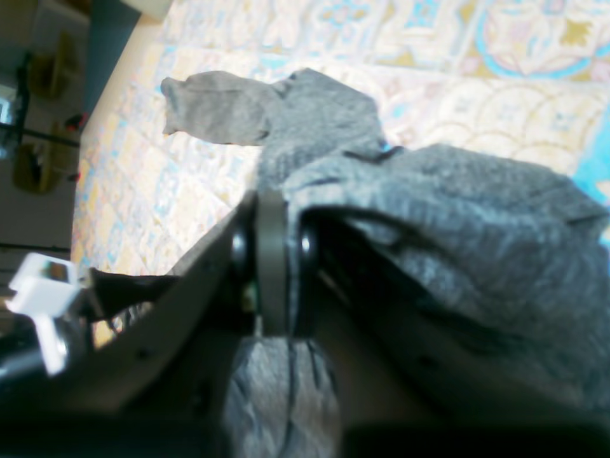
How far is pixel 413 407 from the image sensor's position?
5.4 cm

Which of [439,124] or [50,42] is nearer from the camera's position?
[439,124]

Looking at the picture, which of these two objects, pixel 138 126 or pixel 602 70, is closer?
pixel 602 70

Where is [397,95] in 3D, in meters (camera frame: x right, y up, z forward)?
(0.071, 0.102, 0.273)

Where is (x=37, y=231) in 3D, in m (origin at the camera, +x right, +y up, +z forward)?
(-2.314, -0.019, 2.859)

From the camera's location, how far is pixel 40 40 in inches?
113.59

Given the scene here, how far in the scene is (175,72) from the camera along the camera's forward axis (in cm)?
61.4

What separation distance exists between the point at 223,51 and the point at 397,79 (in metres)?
0.315

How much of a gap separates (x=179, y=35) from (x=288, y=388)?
2.063 ft

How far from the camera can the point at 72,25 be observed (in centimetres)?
298.3

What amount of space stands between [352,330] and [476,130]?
0.203 m

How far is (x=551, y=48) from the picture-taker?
0.206 meters

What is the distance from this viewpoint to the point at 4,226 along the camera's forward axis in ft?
9.030

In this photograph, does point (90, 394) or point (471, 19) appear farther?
point (471, 19)

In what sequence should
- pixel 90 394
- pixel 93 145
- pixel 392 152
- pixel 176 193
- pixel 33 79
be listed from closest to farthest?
pixel 90 394 → pixel 392 152 → pixel 176 193 → pixel 93 145 → pixel 33 79

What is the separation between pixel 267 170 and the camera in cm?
33.9

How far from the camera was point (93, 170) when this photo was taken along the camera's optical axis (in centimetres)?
97.5

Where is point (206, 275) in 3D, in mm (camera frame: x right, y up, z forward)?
(-22, -11, 78)

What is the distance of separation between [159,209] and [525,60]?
526mm

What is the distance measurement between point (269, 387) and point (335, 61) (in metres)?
0.296

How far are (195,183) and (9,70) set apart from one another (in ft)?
12.007

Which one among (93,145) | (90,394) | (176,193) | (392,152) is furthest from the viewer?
(93,145)

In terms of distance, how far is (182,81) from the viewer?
23.01 inches
